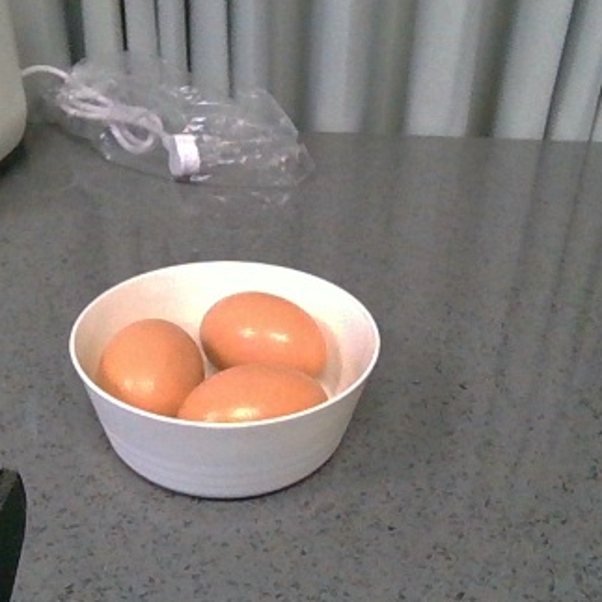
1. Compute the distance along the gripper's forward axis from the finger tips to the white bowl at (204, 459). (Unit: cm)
12.0 cm.
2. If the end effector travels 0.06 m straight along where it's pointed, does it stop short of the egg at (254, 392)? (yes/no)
Yes.
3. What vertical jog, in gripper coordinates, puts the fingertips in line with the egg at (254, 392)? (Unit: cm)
8.0 cm down.
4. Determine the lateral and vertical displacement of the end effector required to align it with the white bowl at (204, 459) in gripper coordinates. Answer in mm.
25 mm to the left, 95 mm down.
